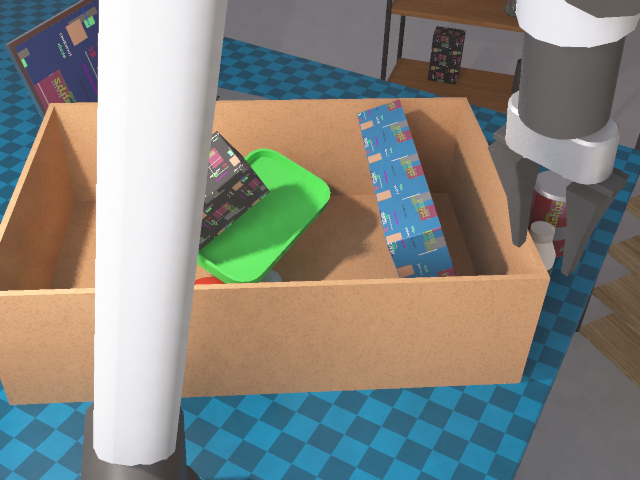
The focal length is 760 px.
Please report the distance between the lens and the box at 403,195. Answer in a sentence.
The box at 403,195 lies at roughly 0.91 m from the camera.

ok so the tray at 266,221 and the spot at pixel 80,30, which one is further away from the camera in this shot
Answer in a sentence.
Between the spot at pixel 80,30 and the tray at 266,221, the one that lies farther from the camera is the spot at pixel 80,30.

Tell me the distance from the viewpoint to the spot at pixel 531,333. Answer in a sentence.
Measured from the camera, the spot at pixel 531,333 is 0.86 m away.

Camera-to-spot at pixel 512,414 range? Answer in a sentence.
The spot at pixel 512,414 is at a depth of 0.88 m.

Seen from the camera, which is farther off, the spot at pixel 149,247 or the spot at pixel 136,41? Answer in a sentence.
Of the spot at pixel 149,247 and the spot at pixel 136,41, the camera is farther from the spot at pixel 149,247.

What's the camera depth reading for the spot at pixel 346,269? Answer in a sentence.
The camera sees the spot at pixel 346,269 at a depth of 1.07 m.

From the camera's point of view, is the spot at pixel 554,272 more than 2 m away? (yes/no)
No.

